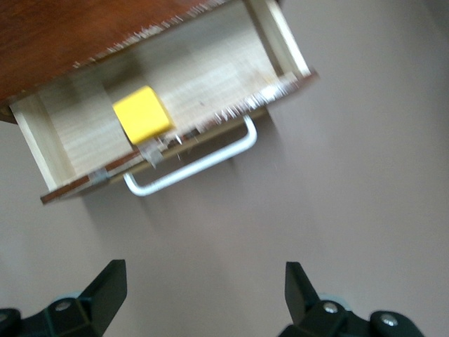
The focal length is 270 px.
the yellow block seen at (142, 115) left or right of hand	Left
remaining stroke from the jaw tips to the white handle seen at (239, 147)	167 millimetres
Cam-frame gripper up/down to face the yellow block seen at (142, 115)	Up
